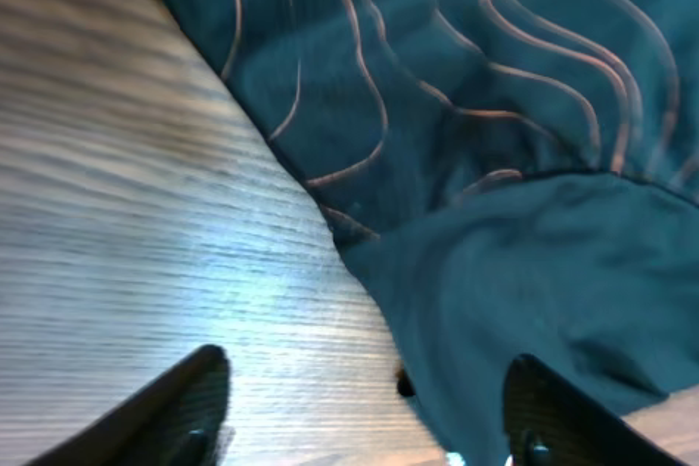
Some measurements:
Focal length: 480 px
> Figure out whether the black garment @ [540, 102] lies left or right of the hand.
right
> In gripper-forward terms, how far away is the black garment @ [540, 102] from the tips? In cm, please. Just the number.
6.8
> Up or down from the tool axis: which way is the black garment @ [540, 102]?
up
